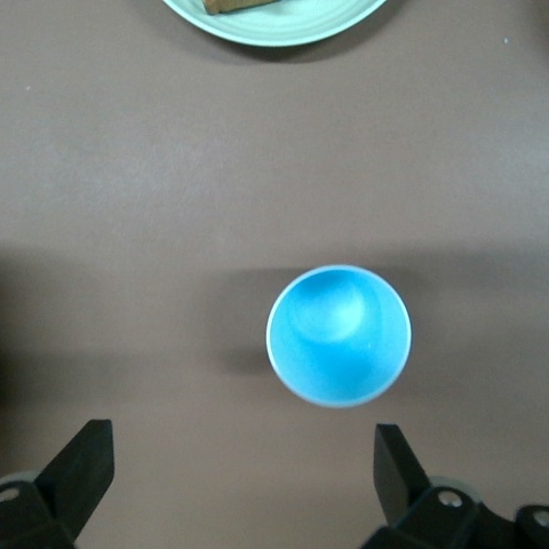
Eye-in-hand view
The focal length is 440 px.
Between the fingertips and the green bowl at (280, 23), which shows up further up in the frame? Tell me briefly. The green bowl at (280, 23) is further up in the frame.
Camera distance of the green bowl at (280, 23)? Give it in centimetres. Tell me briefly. Roughly 28.5 centimeters.
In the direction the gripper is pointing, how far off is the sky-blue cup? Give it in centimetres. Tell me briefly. Estimated 15.5 centimeters.
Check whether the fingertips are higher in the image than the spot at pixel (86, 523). Yes.
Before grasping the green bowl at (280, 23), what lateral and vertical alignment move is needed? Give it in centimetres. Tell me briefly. Adjust 1.5 centimeters to the right and 21.6 centimeters up.
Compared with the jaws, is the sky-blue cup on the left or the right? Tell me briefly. Right, that's it.
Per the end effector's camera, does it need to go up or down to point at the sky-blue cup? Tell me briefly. Up from the camera's view.
